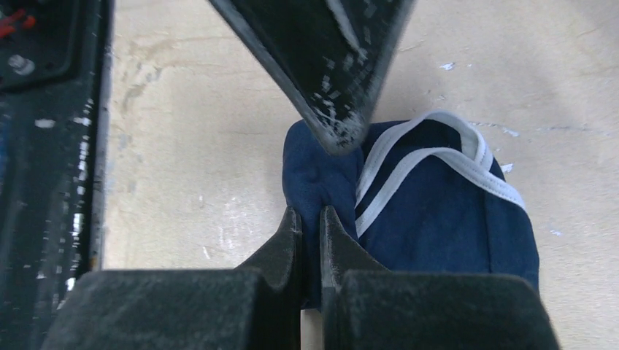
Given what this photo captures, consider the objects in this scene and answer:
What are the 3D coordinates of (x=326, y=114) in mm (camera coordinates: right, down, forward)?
(3, -21, 99)

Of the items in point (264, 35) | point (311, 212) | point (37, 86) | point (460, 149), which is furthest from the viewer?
point (37, 86)

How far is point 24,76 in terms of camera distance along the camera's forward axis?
23.0 cm

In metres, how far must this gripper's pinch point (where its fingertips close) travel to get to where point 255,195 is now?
0.046

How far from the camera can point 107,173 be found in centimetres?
20.3

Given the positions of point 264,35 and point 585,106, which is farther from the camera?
point 585,106

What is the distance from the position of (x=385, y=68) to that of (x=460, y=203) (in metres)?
0.092

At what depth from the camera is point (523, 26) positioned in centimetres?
19.5

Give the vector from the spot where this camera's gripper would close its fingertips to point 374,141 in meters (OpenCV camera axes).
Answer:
(0.032, -0.035, 0.017)

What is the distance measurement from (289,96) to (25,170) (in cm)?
21.7

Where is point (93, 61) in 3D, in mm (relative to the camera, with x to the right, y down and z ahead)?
(-169, -91, 239)

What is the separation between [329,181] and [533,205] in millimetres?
104

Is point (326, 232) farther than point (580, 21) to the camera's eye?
No

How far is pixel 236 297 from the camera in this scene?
0.108ft

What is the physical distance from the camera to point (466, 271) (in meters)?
0.144

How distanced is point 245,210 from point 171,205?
4.7 centimetres

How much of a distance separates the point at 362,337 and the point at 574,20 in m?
0.249

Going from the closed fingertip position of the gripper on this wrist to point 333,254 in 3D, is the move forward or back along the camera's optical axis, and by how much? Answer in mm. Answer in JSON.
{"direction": "back", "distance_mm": 61}

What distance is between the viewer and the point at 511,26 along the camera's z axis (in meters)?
0.196

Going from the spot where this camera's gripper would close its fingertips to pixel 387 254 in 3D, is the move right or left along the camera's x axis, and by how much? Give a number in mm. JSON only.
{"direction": "right", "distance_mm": 36}

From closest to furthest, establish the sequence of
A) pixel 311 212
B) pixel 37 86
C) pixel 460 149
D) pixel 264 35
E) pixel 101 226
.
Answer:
pixel 264 35, pixel 311 212, pixel 460 149, pixel 101 226, pixel 37 86

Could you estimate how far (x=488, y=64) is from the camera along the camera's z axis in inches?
7.43

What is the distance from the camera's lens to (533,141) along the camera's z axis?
16.8cm

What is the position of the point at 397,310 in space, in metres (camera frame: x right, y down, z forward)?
(0.008, 0.013, 0.032)

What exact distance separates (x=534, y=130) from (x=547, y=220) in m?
0.050

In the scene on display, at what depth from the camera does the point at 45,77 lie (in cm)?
22.7

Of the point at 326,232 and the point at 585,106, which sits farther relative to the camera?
the point at 585,106
